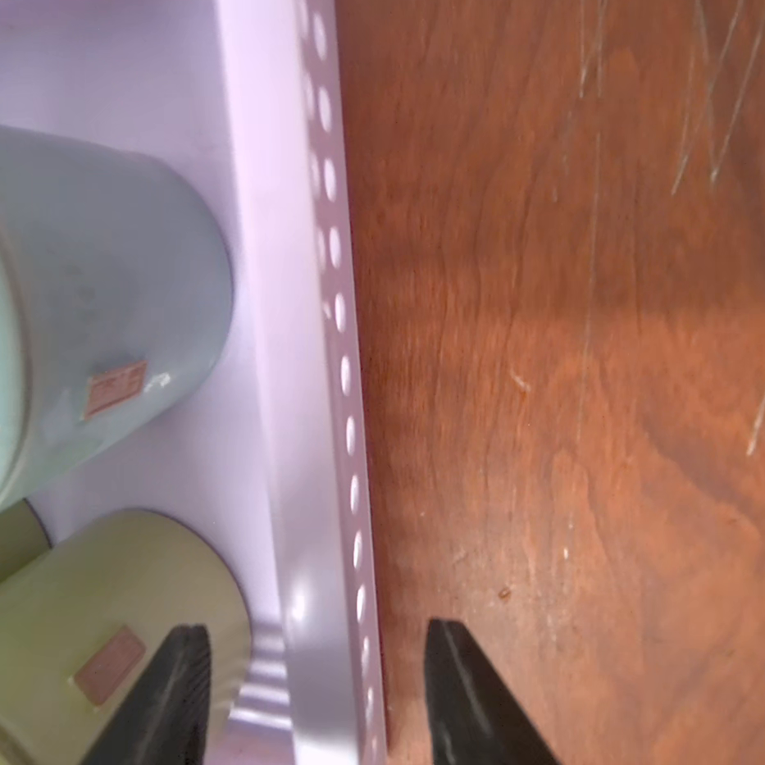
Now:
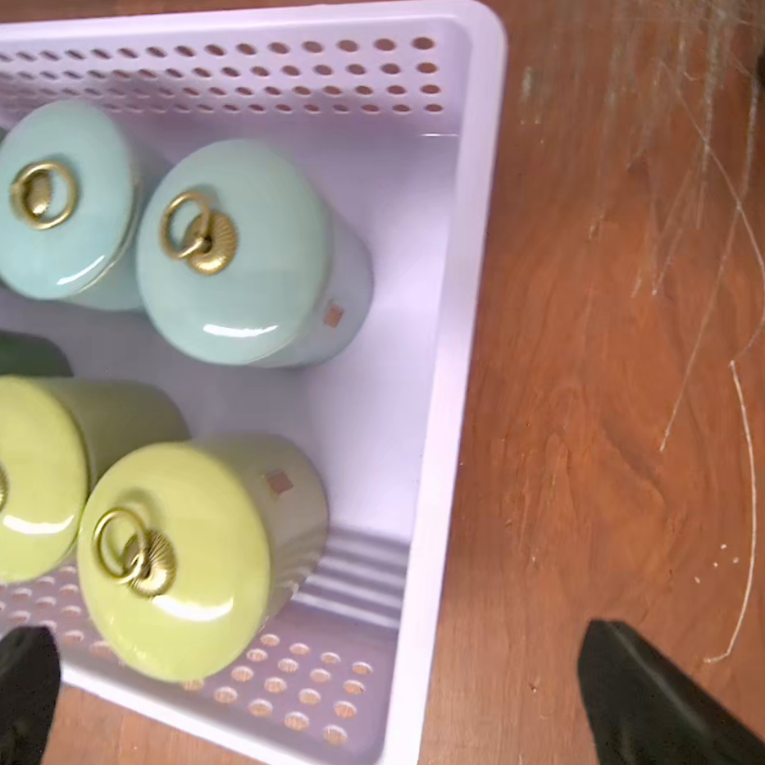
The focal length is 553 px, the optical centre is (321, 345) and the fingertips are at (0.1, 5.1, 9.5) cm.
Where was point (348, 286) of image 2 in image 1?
[146, 308]
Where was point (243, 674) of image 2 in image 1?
out of view
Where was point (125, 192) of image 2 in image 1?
out of view
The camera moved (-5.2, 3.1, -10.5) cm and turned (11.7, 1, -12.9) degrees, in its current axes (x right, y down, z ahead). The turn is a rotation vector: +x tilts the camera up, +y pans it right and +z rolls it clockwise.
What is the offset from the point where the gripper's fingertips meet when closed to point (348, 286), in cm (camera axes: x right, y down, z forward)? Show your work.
Match in image 1: (146, 308)
Lens distortion: small
With the camera's turn undone = (146, 308) rotated by (-11.7, -1, 12.9) degrees = (135, 381)
Disparity in x = 135 − 348 = -213 px
Pixels from centre = 135 − 321 = -186 px
Depth = (focal length × move right − pixels from centre × move ahead) ÷ disparity = (553 × (-5.2) − (-186) × (-10.5)) ÷ (-213) = (-2875.6 − 1953) ÷ (-213) = -4828.6 ÷ (-213) = 22.7 cm
Right of the camera ≈ 1.1 cm
Down from the camera ≈ -2.2 cm
Offset = (right, down, depth) − fingertips = (1.1, -2.2, 22.7) − (0.1, 5.1, 9.5) = (1.0, -7.3, 13.2) cm
Is that point where the fingertips would close? no
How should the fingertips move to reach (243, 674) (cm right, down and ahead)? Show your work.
Match in image 1: out of view, so can't triangulate
Depth by eye ≈ 22.3 cm
Right of the camera ≈ -3.1 cm
Down from the camera ≈ 12.4 cm
Offset = (right, down, depth) − fingertips = (-3.1, 12.4, 22.3) − (0.1, 5.1, 9.5) = (-3.2, 7.3, 12.8) cm
Is that point where the fingertips would close? no
